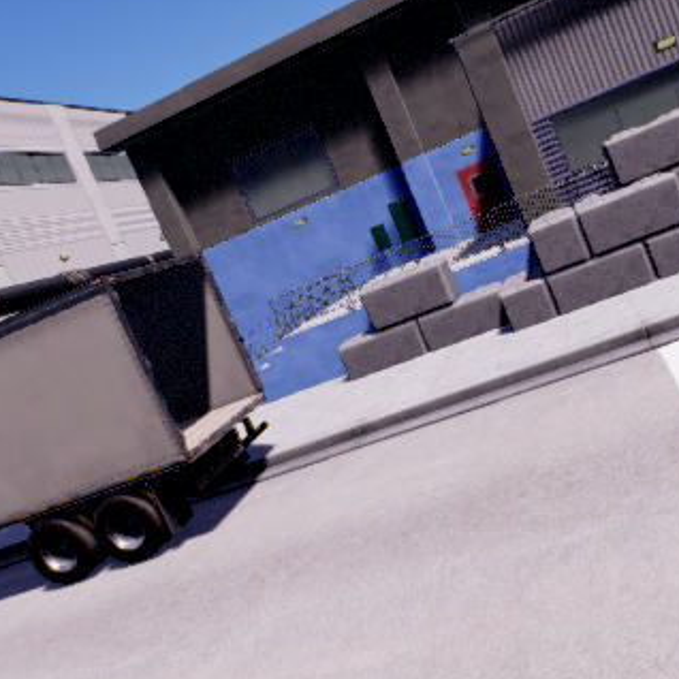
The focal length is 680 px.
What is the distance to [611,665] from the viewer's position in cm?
440

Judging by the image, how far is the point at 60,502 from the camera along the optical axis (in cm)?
1103

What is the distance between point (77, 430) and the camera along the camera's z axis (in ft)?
34.9

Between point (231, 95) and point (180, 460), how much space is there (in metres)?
19.8

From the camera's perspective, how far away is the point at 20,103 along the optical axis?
1332 inches

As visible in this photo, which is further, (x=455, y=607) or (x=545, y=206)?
(x=545, y=206)

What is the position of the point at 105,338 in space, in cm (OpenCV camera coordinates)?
(-317, -6, 1011)

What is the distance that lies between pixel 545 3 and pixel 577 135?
315cm

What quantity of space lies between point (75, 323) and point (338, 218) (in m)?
17.3

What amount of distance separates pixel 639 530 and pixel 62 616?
26.5 ft

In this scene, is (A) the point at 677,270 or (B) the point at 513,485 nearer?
(B) the point at 513,485

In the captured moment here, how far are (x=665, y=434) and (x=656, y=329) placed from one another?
3461 mm

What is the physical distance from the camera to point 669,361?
29.2 ft

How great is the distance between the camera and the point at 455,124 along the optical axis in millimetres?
23890

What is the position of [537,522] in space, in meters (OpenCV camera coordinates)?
(1.95, 1.76, 6.57)

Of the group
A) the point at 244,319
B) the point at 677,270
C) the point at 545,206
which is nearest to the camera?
the point at 677,270

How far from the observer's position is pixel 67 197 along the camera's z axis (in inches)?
1360

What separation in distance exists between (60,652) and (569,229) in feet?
33.9

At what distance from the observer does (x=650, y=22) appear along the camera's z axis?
566 inches

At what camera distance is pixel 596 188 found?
563 inches

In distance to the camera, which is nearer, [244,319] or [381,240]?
[381,240]

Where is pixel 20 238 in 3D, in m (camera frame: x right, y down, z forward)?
(-13.31, -4.47, 31.14)

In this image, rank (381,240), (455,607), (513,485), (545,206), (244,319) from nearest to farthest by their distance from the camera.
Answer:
(455,607)
(513,485)
(545,206)
(381,240)
(244,319)
